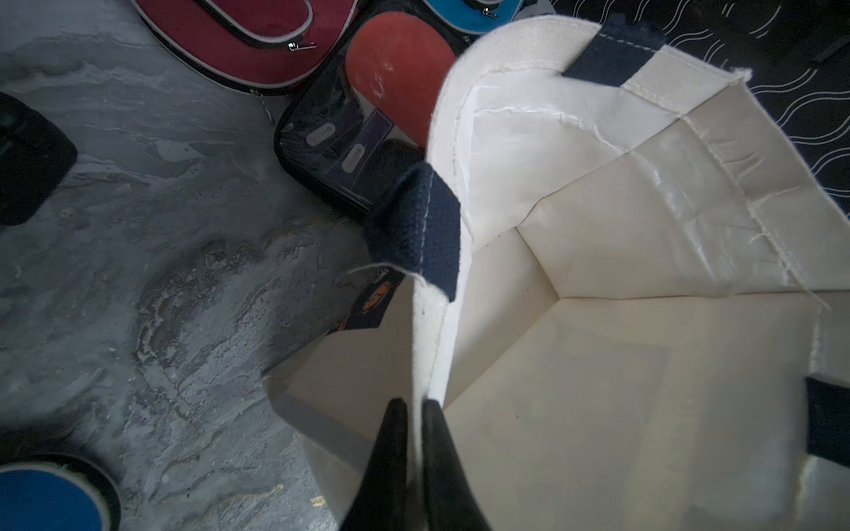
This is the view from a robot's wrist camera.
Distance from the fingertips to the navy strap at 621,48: 17.6 centimeters.
